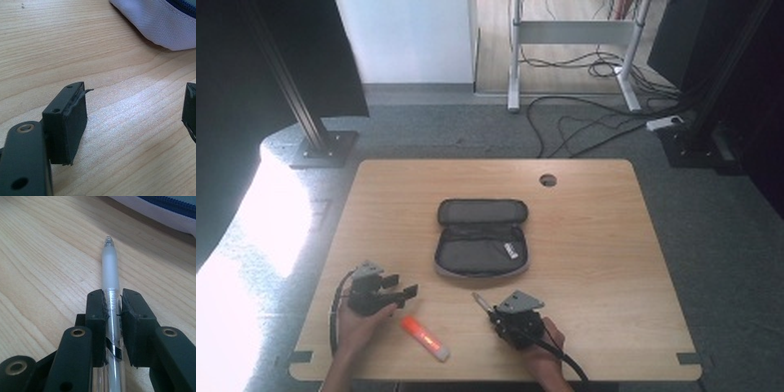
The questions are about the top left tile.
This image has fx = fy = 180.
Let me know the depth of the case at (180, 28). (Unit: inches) The depth is 5.1 in.
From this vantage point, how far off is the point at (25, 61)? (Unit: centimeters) I'd say 12.9 cm.
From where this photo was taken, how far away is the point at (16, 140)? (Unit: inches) It's about 2.6 in away.
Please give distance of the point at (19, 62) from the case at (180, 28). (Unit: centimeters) Around 11.9 cm, point to point.
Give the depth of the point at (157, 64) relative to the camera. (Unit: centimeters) About 14.7 cm from the camera.
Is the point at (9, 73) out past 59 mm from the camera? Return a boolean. true
